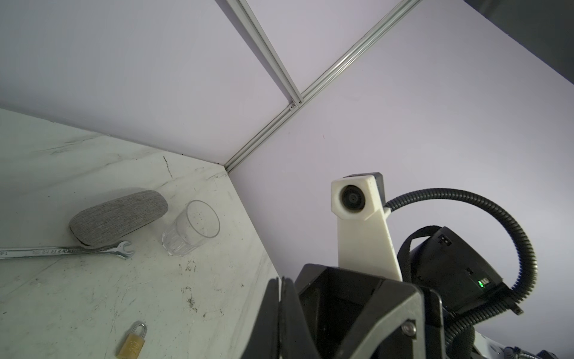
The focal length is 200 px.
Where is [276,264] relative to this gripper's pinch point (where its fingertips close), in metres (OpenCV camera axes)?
(-0.021, 0.257, 0.666)

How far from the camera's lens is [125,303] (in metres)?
0.302

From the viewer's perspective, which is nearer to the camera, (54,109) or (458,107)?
(54,109)

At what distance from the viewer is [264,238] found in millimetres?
787

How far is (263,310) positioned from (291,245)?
704mm

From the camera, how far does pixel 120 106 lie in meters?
0.434

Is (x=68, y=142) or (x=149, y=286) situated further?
(x=68, y=142)

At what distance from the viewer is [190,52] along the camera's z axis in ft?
1.410

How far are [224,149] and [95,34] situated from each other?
1.513 ft

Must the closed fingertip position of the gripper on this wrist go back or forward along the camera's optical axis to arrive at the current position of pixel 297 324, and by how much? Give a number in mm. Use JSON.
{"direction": "back", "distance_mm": 27}

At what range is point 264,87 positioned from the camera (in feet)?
2.078

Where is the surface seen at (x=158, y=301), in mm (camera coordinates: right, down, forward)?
(-208, 196, 340)

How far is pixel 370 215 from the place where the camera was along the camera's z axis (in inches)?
5.96

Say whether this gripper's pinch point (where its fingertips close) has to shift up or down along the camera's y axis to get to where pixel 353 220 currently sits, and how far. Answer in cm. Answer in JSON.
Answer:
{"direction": "up", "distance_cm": 1.9}

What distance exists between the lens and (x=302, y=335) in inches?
2.47

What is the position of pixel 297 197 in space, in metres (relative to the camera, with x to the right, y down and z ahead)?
(0.058, 0.073, 0.756)

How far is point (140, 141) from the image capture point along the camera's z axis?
52.9 cm

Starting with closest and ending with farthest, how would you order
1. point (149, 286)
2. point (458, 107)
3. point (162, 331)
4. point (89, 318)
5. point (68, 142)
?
1. point (89, 318)
2. point (162, 331)
3. point (149, 286)
4. point (68, 142)
5. point (458, 107)

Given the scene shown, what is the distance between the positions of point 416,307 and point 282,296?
93 millimetres

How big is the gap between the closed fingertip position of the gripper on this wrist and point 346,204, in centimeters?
9.4

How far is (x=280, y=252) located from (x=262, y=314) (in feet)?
2.371

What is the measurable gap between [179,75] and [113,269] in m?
0.376

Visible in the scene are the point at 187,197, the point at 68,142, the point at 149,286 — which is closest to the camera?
the point at 149,286

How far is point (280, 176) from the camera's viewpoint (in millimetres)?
787

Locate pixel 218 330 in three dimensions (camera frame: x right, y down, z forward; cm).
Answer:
(-12.5, 28.1, 39.5)

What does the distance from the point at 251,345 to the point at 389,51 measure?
85.1cm

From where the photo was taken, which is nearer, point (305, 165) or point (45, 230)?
point (45, 230)
